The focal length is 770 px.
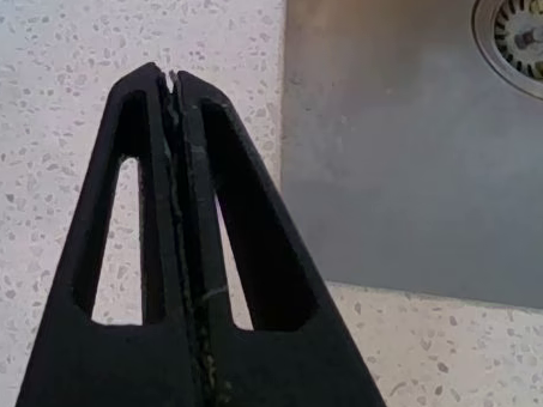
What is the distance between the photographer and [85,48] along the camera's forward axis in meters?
0.318

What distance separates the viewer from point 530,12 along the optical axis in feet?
1.687

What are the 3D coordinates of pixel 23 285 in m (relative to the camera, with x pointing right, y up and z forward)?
(-0.091, -0.031, 0.276)

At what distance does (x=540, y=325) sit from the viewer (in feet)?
1.054

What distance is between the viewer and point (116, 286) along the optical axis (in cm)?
28.5

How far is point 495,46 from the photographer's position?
0.499 m

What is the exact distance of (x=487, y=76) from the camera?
19.23 inches

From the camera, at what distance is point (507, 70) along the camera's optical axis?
1.617 ft

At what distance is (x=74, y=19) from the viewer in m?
0.322

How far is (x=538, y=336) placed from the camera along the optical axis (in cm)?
32.0
